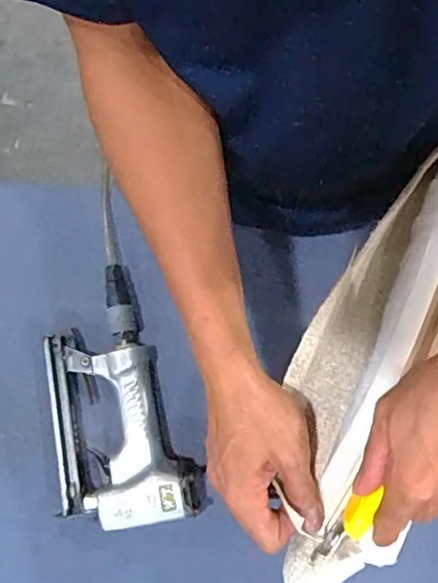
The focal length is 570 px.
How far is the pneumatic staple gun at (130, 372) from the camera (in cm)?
56.2
